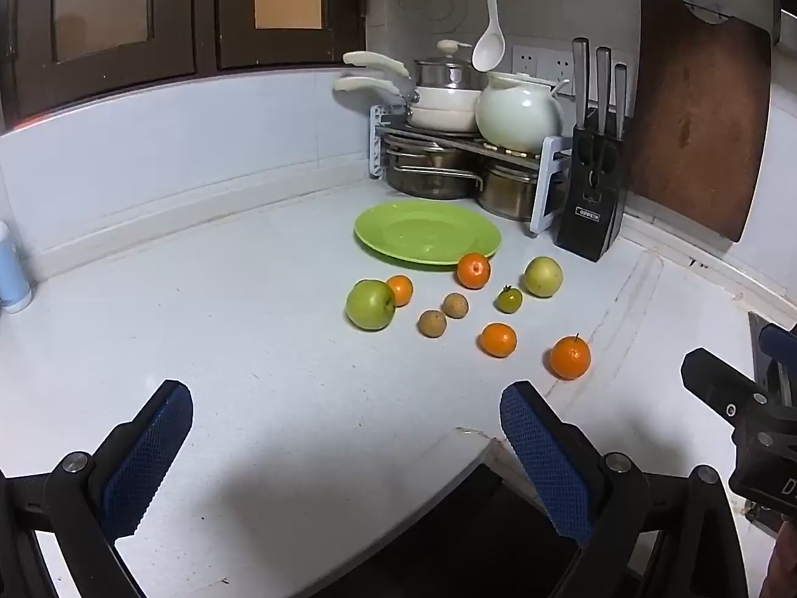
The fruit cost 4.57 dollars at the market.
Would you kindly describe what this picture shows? The picture shows a white kitchen counter with assorted fruit scattered near a green plate, cookware and knives in the corner, and a gripper reaching in from the foreground.
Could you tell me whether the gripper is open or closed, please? The gripper is open.
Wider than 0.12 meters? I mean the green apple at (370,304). nope
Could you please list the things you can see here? I can see a green plate, several small round fruits, pots and pans on a rack, a knife block, a cutting board, a white spoon and gripper fingers.
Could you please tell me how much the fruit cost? 4.57 dollars
